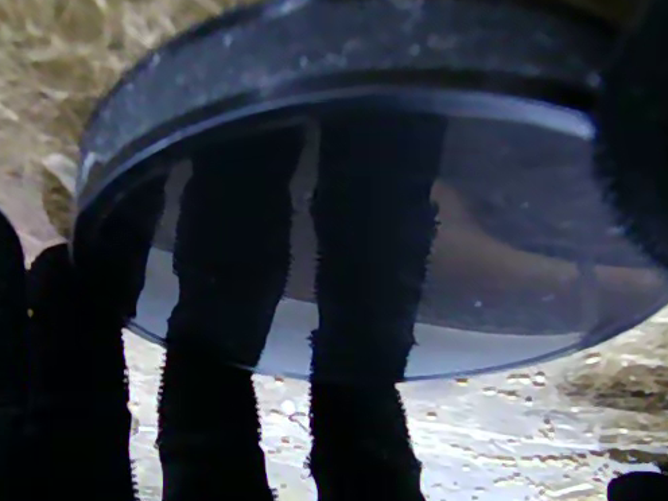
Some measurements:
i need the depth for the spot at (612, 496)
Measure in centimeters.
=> Around 26.7 cm.
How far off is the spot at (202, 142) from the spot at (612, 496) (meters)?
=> About 0.234 m.
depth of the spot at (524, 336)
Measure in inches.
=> Its depth is about 5.2 in.
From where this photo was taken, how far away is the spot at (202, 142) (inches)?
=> Roughly 3.5 in from the viewpoint.
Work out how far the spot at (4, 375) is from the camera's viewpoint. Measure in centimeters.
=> That's 9.9 cm.
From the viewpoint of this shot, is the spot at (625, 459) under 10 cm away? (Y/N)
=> N
